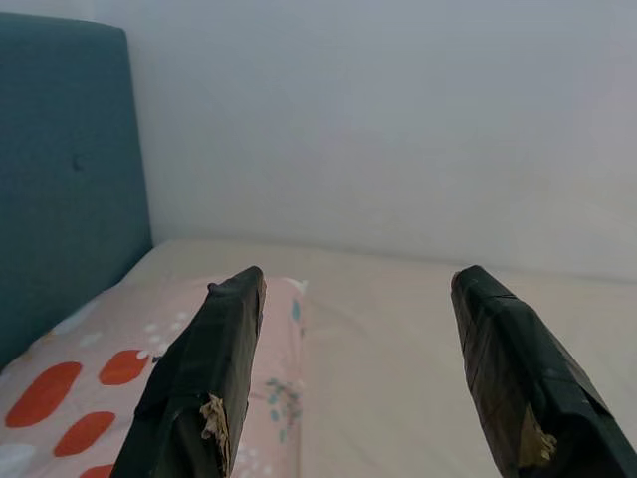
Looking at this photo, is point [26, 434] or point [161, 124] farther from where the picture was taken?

Point [161, 124]

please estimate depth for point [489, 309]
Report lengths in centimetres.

8.2 centimetres

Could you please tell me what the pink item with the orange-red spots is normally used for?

It looks like a pillow, which is normally used to support the head while resting or sleeping.

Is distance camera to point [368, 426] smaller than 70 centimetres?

Yes

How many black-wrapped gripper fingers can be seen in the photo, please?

Two gripper fingers.

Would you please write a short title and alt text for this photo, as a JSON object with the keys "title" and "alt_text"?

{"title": "Gripper Over a Bed", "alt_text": "Black-wrapped gripper fingers in front of a cream sheet, a pink patterned pillow, a teal padded panel and a pale wall."}

